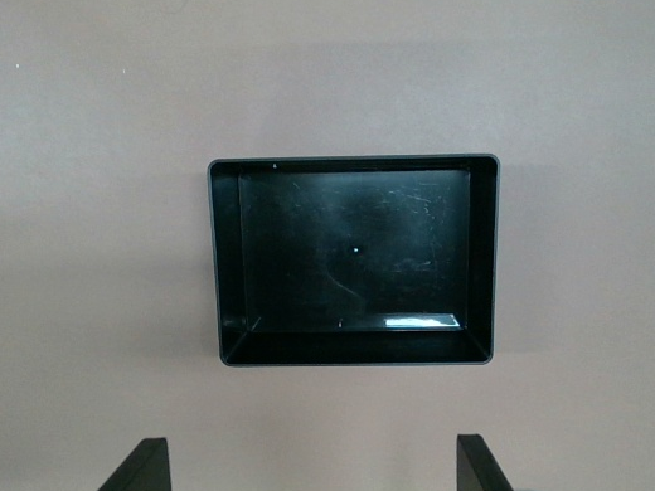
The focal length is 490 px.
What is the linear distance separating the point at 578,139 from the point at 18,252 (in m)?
0.754

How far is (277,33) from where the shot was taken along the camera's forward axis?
2.013ft

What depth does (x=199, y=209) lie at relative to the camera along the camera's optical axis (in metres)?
0.652

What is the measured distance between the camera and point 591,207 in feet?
2.007

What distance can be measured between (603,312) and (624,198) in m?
0.152

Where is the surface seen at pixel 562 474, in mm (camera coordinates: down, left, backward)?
(326, -334, -663)

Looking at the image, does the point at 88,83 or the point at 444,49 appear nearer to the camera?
the point at 444,49

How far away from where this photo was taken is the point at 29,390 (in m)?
0.706

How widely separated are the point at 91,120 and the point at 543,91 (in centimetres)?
57.4

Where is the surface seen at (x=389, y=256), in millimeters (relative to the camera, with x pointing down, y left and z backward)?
(14, -81, -631)

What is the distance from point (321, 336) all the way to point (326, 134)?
261 mm

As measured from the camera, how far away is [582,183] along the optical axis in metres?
0.609

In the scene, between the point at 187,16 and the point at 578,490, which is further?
the point at 578,490

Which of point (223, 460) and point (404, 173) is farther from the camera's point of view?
point (223, 460)

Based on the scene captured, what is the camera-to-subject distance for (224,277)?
1.941 ft

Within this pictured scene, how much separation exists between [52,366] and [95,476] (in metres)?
0.178

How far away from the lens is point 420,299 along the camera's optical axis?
636 mm

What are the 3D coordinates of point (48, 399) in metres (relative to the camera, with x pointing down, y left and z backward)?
(0.224, 0.404, -0.706)

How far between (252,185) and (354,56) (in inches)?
8.06

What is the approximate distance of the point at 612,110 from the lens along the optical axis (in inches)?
23.38

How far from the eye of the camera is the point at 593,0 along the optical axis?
22.80 inches
